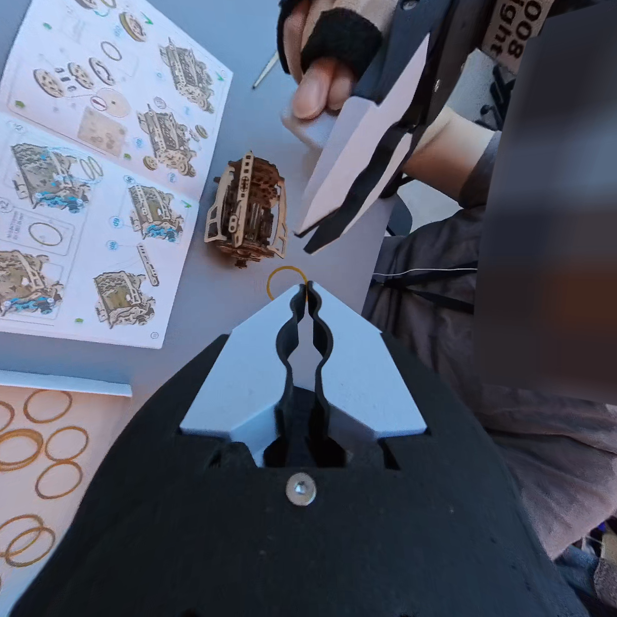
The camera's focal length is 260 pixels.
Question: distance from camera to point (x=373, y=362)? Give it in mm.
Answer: 84 mm

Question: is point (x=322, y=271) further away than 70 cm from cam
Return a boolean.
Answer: false

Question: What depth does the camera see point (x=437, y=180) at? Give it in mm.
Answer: 419 mm

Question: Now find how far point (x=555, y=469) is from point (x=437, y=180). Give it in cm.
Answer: 40.3 cm

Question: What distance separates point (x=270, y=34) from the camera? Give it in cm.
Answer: 30.8 cm

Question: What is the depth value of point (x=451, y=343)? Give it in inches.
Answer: 14.6 in

